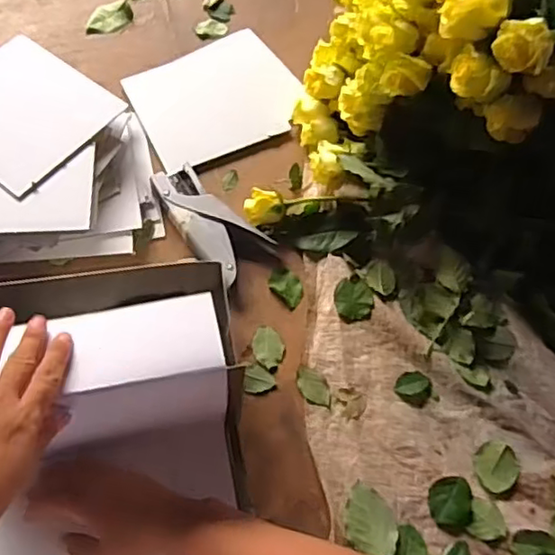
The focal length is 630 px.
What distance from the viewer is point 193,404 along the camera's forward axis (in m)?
0.54

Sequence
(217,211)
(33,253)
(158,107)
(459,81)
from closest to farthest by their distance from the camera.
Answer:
1. (459,81)
2. (33,253)
3. (217,211)
4. (158,107)

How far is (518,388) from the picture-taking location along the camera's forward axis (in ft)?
2.02

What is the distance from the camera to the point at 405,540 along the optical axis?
0.55 m

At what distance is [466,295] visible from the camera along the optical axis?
637 mm

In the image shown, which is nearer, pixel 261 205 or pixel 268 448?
pixel 268 448

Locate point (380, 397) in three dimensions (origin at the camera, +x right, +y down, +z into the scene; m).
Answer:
(0.092, 0.109, 0.602)

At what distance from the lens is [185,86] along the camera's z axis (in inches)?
29.78

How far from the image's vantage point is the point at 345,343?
62.3 centimetres

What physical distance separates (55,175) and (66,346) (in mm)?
248

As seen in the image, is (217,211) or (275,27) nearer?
(217,211)

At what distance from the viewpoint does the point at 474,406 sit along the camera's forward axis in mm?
607

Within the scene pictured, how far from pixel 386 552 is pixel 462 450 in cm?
11.4

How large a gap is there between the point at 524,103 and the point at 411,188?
0.13m

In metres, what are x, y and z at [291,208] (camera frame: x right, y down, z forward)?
(0.013, -0.075, 0.668)

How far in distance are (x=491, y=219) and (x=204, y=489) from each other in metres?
0.37

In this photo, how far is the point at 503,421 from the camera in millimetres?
601

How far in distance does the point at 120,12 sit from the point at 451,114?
1.532ft

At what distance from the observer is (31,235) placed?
1.955 feet

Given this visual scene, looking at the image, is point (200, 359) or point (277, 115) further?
point (277, 115)

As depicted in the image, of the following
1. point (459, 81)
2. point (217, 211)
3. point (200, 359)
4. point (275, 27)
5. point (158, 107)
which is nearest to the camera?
point (200, 359)

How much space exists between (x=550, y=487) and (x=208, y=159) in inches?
18.10

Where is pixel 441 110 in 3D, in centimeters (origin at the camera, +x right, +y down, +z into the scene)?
(16.0, -16.7, 62.8)
